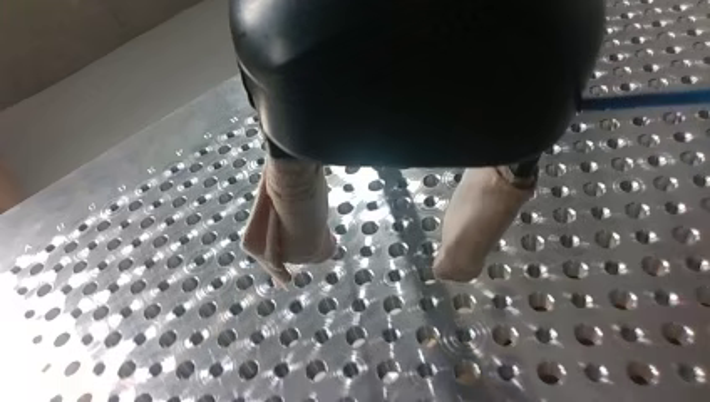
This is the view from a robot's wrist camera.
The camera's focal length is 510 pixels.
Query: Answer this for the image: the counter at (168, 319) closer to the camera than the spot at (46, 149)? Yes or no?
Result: yes
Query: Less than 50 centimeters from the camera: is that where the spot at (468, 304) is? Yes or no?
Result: yes
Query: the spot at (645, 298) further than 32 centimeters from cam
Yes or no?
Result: no
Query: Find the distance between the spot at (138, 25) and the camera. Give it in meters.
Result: 2.325
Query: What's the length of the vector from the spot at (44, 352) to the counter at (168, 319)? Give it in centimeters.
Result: 6.1
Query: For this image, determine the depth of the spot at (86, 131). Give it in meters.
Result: 1.821
